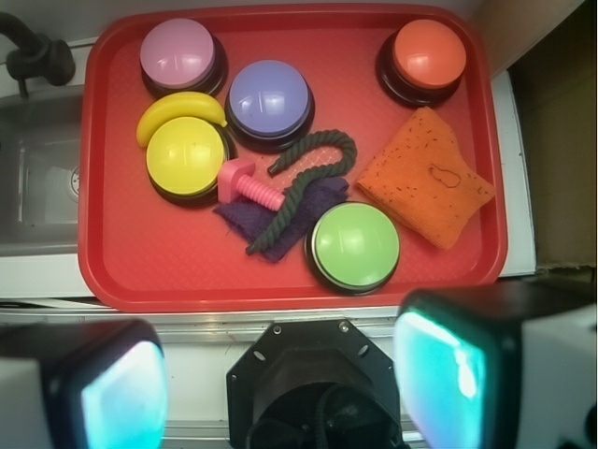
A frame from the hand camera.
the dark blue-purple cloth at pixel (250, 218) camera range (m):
0.295
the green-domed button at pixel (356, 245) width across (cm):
7.9
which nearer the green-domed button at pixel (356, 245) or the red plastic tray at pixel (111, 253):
green-domed button
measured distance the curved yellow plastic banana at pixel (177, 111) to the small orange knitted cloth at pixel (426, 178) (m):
0.239
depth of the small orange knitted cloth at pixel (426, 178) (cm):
28.1
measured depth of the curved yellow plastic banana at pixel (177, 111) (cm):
28.5
